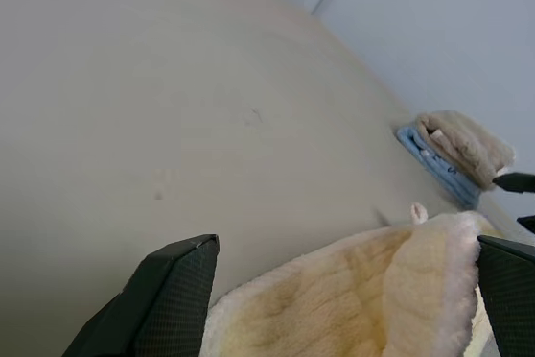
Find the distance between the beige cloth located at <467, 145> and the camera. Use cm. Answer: Approx. 51.3 cm.
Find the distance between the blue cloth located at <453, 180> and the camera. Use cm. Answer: Approx. 53.9 cm.
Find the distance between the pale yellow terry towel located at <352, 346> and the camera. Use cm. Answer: Approx. 17.1 cm.
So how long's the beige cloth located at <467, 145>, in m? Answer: Approx. 0.128 m.
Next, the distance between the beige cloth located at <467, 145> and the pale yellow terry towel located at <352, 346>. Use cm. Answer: Approx. 42.7 cm.
